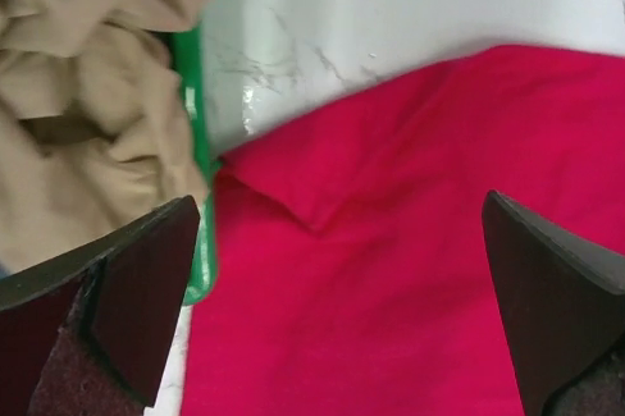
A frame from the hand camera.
you're the gripper. is the red fabric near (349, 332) less than 400 millimetres from your fingertips? yes
